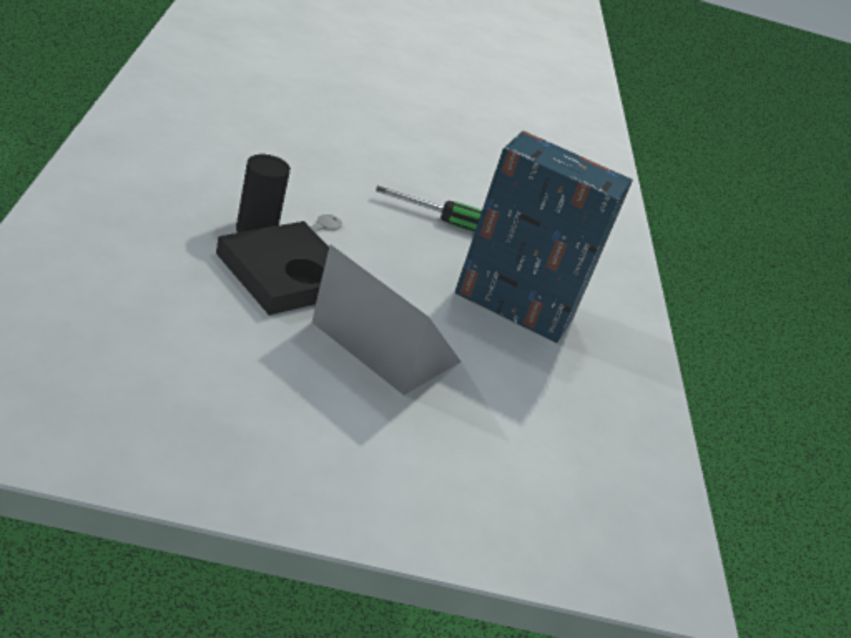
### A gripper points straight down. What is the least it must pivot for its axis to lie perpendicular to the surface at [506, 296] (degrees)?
90°

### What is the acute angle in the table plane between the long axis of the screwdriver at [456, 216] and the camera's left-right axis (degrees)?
10°

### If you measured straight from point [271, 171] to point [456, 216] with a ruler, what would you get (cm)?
21.4 centimeters

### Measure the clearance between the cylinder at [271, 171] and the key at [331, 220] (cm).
2.2 centimeters

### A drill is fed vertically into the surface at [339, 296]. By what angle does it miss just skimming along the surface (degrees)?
0°

